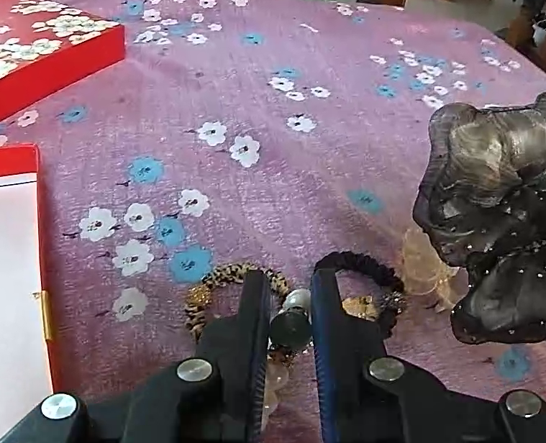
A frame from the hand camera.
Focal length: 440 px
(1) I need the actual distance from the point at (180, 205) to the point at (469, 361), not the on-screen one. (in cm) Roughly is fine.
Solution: 19 cm
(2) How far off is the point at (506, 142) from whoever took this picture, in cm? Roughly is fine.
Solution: 13 cm
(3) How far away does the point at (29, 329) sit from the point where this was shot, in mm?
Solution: 186 mm
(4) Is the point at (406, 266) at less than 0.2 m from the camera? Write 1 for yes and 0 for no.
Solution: 0
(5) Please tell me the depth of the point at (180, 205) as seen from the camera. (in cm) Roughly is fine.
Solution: 27 cm
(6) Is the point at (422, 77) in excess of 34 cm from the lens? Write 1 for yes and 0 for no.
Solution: 1
